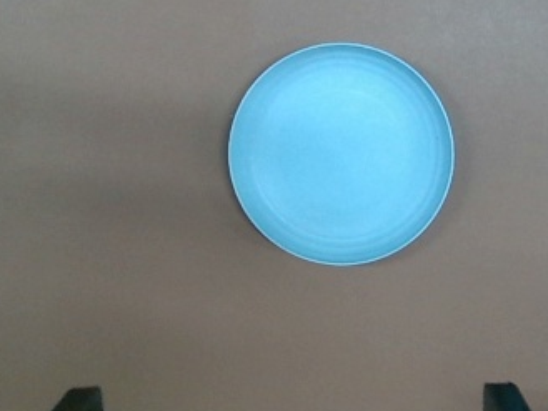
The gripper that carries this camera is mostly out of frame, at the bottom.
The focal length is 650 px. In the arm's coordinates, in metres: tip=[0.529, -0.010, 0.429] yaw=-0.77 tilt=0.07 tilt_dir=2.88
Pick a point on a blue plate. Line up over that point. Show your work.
Blue plate: at (340, 152)
Where the gripper would land: (349, 154)
Error right in the image: about -0.008 m
Error up in the image: about 0.002 m
Image right, in the arm's axes = (cos(yaw), sin(yaw)) = (cos(-0.77), sin(-0.77)) = (0.718, -0.696)
Image up, in the arm's axes = (-sin(yaw), cos(yaw)) = (0.696, 0.718)
Move = error right * image right + error up * image up = -0.008 * (0.718, -0.696) + 0.002 * (0.696, 0.718) = (-0.004, 0.007) m
Goal = tip + move = (0.529, -0.010) + (-0.004, 0.007) = (0.525, -0.003) m
Length of the move = sqrt((-0.004)^2 + 0.007^2) = 0.008 m
Lined up already (within 0.02 m)? 0.008 < 0.02, so yes
